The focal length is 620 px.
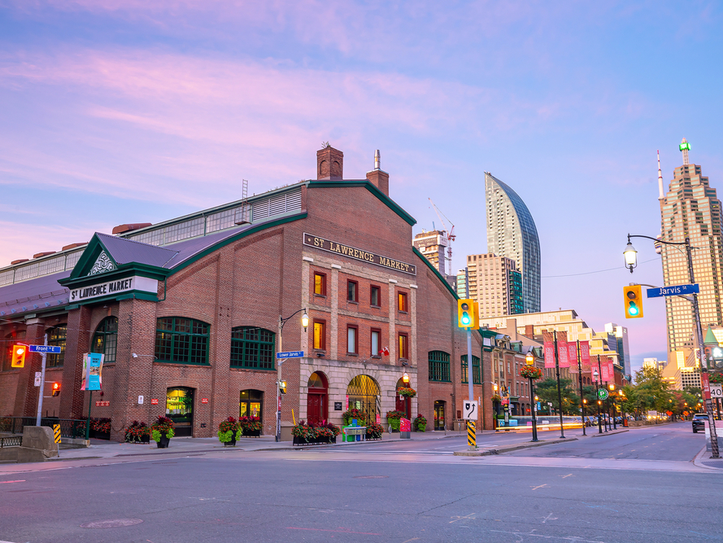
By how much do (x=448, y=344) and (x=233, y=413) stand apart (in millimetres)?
27151

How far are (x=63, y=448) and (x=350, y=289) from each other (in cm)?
2661

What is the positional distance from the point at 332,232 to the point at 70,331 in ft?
69.8

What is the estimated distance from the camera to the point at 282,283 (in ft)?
154

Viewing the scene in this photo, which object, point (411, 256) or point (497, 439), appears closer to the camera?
point (497, 439)

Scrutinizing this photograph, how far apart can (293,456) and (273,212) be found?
29.0 metres

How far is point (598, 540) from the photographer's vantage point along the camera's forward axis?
28.5ft

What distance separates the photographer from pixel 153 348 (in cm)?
3760

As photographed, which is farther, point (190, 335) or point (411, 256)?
point (411, 256)

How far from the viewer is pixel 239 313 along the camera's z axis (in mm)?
43430

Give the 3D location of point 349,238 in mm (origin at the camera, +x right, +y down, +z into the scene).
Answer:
(-1053, -2877, 53527)

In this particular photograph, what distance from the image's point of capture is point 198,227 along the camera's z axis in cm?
5593

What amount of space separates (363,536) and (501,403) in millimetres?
72029

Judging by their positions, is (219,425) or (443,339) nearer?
(219,425)

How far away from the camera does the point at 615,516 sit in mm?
10645

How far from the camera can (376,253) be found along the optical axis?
5588 centimetres

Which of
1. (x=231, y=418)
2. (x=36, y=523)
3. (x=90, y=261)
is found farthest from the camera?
(x=90, y=261)

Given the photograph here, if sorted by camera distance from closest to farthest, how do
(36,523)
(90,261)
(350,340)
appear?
(36,523) → (90,261) → (350,340)

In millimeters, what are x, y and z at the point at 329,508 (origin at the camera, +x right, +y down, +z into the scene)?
(-600, 4478, 11740)

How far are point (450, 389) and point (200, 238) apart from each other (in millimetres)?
28234

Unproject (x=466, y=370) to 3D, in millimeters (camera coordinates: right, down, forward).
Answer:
(10851, 10178, 64238)

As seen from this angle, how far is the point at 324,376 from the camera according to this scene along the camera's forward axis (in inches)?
1951

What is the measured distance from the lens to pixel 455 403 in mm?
61919
